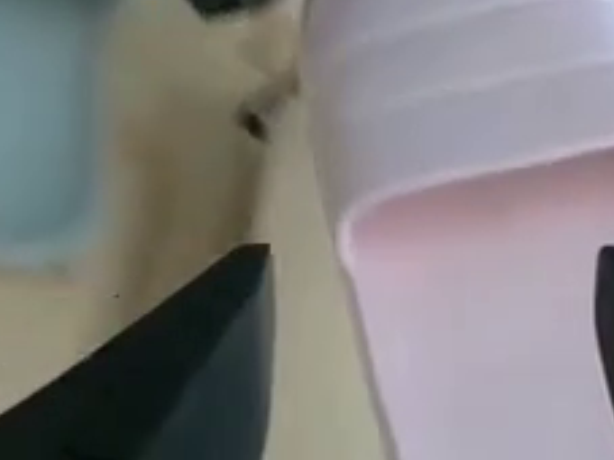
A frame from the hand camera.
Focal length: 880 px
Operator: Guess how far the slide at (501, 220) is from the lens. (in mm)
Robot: Roughly 224 mm.
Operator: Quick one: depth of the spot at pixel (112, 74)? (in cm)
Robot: Approximately 48.9 cm.
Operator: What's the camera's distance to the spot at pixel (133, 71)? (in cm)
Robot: Roughly 49.8 cm from the viewpoint.
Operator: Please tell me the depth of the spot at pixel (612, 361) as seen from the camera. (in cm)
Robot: Roughly 10.3 cm.
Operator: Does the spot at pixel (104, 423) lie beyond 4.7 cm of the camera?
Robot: Yes.
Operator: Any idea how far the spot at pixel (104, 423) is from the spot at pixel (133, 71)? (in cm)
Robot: Estimated: 45.3 cm.
